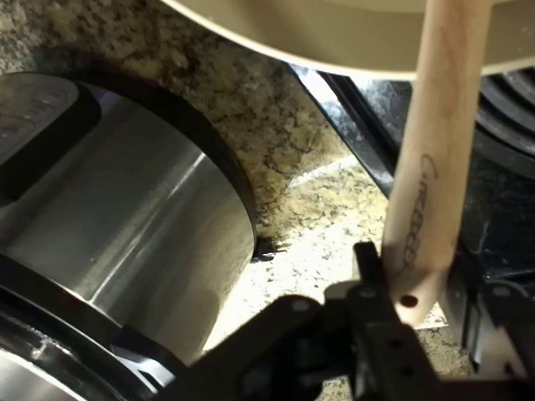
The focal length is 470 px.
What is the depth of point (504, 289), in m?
0.129
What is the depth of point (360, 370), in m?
0.099
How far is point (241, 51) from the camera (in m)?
0.318
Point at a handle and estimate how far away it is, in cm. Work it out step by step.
Pixel: (423, 214)
Edges: (400, 154), (468, 165)
Span in pixels = √((468 − 400)² + (165 − 154)²) = 69 px
True span ≈ 2.1 cm
Distance from the camera = focal length × true span ÷ span in pixels = 470 × 2.1 ÷ 69 = 14.3 cm
